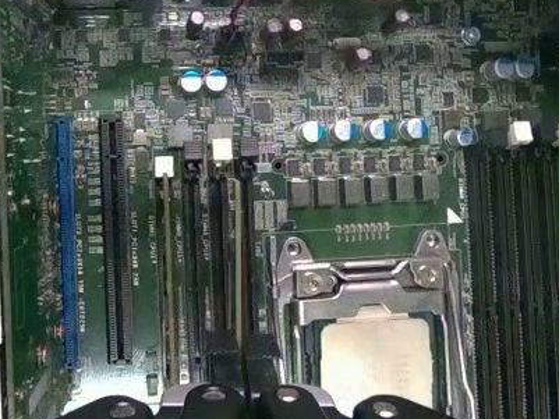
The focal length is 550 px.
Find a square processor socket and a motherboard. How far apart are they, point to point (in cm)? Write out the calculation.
Square processor socket: pixel (374, 355), depth ≈ 20.8 cm
Motherboard: pixel (358, 81), depth ≈ 21.9 cm
Offset across the image ≈ 10.5 cm
Depth offset = 21.9 − 20.8 = 1.1 cm
Total distance = √(offset across the image² + depth offset²) = √(10.5² + 1.1²) = 10.6 cm
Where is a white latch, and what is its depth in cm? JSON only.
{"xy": [220, 148], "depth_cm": 19.5}
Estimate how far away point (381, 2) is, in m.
0.20
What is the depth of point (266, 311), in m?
0.21
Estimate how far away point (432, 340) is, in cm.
21.4
